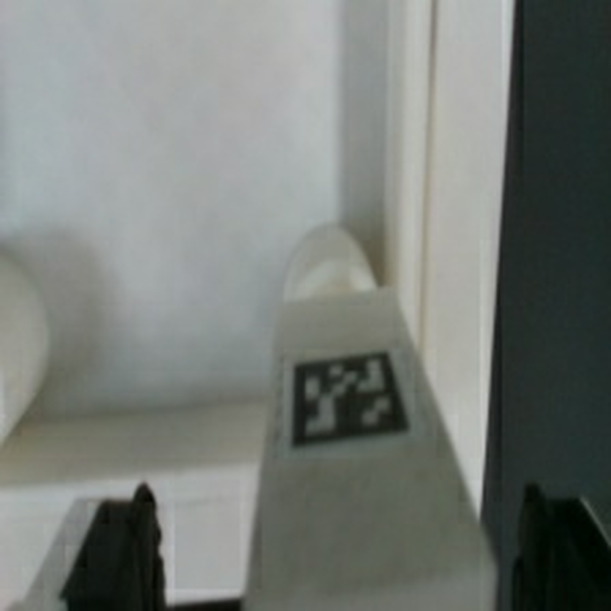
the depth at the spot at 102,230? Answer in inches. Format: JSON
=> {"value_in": 5.9}
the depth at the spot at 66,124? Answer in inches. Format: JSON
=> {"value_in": 5.7}
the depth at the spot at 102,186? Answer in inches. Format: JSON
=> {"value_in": 5.8}
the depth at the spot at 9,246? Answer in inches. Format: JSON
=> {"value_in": 5.9}
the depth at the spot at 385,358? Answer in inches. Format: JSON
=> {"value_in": 3.6}
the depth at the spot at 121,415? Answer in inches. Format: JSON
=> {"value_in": 6.3}
